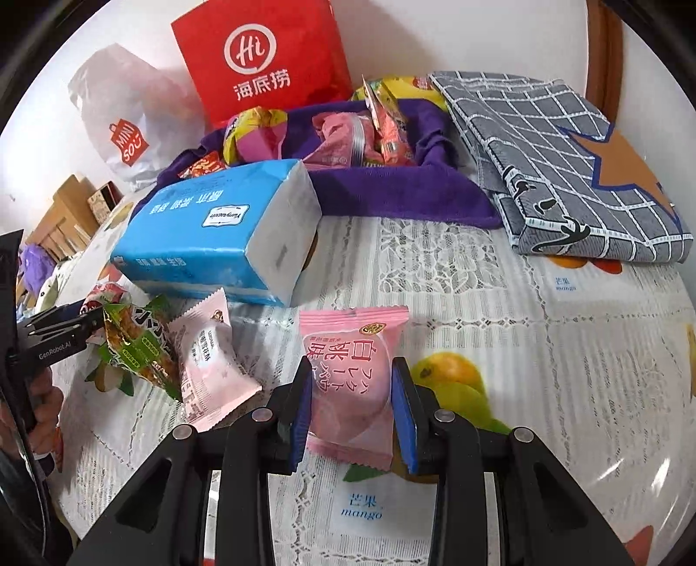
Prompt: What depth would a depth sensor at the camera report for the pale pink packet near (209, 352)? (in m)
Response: 0.125m

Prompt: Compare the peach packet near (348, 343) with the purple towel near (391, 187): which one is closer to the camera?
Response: the peach packet

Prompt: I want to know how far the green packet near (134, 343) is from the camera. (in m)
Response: 0.111m

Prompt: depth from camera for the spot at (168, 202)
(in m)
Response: 0.154m

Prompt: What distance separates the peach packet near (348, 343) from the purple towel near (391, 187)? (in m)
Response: 0.115m

